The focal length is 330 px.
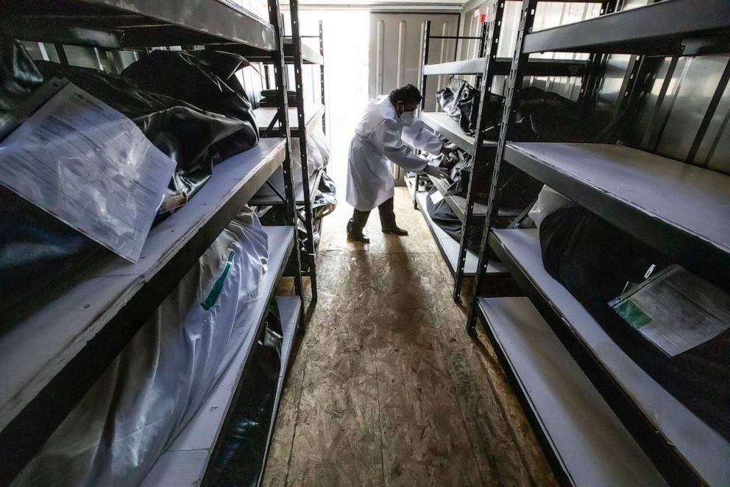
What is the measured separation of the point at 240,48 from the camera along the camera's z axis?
1530mm

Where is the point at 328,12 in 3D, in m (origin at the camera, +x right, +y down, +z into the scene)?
(-0.39, -2.47, 3.53)

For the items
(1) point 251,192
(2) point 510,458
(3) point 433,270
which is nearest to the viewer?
(1) point 251,192

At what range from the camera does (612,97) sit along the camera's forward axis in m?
1.53

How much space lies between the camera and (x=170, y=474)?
0.62m

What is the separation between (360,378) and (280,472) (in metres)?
0.48

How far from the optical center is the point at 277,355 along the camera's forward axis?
121 centimetres

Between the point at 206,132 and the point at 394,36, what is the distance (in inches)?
135

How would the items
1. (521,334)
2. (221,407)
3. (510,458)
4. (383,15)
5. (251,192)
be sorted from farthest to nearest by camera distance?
(383,15), (521,334), (510,458), (251,192), (221,407)

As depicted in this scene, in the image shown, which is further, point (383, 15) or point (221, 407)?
point (383, 15)

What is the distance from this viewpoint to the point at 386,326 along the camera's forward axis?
1782 mm

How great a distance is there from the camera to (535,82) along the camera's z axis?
2.09 metres

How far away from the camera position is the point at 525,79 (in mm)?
2145

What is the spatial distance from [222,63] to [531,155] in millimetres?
1107

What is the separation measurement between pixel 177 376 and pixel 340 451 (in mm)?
752

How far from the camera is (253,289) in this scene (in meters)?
1.00

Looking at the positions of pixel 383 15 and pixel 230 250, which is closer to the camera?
pixel 230 250

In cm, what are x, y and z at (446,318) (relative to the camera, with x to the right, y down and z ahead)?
(46, 42, 184)

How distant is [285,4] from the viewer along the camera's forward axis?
11.4ft

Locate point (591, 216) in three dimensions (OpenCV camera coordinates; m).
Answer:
(0.77, -0.09, 1.11)

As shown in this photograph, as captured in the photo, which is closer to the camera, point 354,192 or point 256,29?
point 256,29

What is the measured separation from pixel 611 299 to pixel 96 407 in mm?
1276

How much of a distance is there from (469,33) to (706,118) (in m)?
2.77
